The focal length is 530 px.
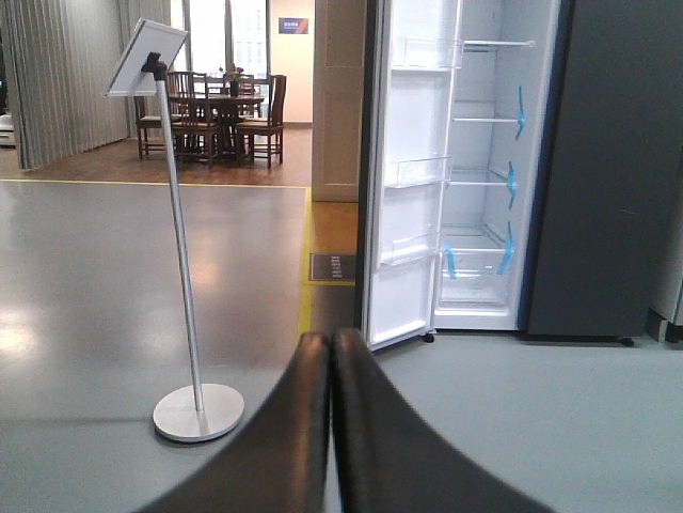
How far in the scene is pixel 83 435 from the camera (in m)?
1.559

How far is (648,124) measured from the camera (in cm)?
189.3

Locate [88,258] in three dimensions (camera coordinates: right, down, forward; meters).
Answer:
(-1.380, 0.136, 3.051)

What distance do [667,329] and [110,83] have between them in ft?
7.348

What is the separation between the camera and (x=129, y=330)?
2189 mm

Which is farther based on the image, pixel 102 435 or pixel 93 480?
pixel 102 435

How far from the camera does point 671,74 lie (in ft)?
6.044

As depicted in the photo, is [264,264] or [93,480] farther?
[264,264]

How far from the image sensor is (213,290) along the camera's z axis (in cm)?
261.7

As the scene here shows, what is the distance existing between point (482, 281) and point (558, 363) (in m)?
0.420

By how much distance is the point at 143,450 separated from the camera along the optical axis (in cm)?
149.6

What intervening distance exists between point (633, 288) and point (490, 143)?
0.849m

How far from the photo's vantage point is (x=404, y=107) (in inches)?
68.04

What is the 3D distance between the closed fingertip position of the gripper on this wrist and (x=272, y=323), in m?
2.193

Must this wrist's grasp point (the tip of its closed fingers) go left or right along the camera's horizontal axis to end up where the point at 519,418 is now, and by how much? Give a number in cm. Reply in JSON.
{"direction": "right", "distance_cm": 59.4}

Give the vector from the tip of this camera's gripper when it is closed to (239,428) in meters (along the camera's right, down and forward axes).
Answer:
(-0.266, 0.549, 1.468)

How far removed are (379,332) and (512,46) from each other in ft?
4.264

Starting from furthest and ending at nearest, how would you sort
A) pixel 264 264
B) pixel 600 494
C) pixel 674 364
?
pixel 264 264 > pixel 674 364 > pixel 600 494

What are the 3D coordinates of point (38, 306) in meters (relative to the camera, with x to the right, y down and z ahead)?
(-1.315, 0.326, 2.421)

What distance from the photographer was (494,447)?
152.4 cm

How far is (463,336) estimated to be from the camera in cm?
218.1

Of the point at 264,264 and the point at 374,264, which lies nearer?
the point at 374,264

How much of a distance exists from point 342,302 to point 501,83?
47.81 inches

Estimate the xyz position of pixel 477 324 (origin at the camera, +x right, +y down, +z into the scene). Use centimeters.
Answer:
(61.9, 37.4, 219.6)

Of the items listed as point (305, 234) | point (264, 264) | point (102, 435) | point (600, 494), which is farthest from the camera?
point (305, 234)

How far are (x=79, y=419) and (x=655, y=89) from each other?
7.212 ft

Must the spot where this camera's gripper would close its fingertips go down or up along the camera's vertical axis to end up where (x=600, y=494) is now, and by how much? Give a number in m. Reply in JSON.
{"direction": "down", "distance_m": 0.634}
